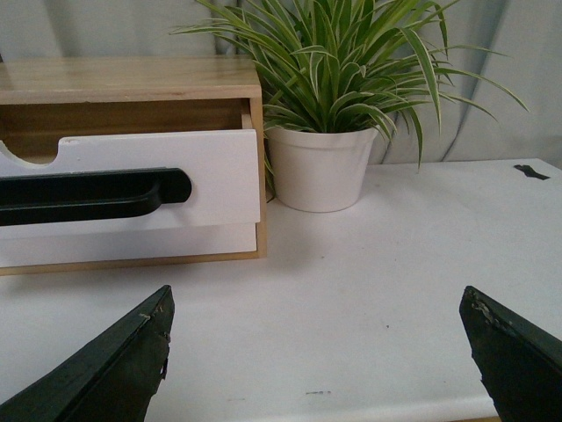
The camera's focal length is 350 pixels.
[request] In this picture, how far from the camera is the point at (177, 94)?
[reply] About 33.6 centimeters
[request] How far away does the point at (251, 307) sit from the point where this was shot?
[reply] About 37.4 centimeters
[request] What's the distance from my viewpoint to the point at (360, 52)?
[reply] About 42.8 centimeters
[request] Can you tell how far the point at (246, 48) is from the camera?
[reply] About 49.2 centimeters
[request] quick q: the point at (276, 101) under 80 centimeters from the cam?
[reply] Yes
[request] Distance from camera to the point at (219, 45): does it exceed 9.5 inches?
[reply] Yes
